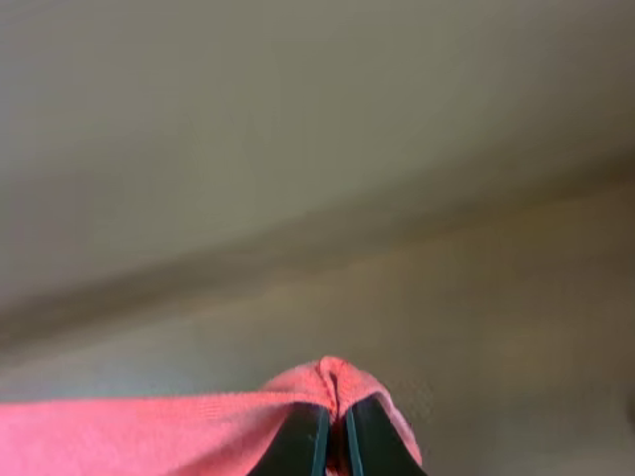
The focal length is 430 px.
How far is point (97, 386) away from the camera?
0.50 m

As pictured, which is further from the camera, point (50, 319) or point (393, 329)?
point (50, 319)

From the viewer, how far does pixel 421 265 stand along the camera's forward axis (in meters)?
0.49

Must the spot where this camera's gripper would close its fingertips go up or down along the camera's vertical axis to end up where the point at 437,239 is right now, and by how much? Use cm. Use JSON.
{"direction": "up", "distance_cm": 3.2}

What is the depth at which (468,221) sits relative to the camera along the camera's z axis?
1.647ft

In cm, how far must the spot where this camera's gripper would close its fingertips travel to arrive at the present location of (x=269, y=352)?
39.8

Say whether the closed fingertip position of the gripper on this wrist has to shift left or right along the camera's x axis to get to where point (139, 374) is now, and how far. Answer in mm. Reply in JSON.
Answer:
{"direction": "left", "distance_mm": 206}

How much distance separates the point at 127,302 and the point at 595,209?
55.5cm

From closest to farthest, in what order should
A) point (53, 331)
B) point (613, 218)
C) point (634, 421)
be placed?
point (634, 421) < point (613, 218) < point (53, 331)

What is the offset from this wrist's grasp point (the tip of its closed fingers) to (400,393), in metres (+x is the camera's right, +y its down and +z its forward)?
(0.078, 0.122, 0.332)

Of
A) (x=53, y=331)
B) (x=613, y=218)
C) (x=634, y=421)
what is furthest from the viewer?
(x=53, y=331)

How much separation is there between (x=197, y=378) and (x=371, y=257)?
0.777 feet

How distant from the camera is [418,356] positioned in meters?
0.44

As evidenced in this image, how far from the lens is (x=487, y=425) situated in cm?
39.5

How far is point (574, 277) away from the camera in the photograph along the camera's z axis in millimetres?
449

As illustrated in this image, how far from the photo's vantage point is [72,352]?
0.52 meters

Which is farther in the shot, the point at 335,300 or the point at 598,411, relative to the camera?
the point at 335,300

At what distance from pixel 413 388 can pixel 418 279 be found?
0.12 m

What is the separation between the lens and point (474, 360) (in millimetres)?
428

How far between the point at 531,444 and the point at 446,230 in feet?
0.78

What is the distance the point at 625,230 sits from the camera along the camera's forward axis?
463 millimetres

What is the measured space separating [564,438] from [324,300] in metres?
0.27

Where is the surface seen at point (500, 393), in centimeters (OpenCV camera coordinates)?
(17.9, 15.2, 40.7)

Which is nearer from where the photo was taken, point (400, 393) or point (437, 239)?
point (400, 393)

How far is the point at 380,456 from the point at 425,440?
390 millimetres

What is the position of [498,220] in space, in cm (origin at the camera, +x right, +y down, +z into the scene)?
(21.6, -2.2, 50.1)

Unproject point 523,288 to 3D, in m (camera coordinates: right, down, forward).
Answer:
(0.225, 0.055, 0.454)
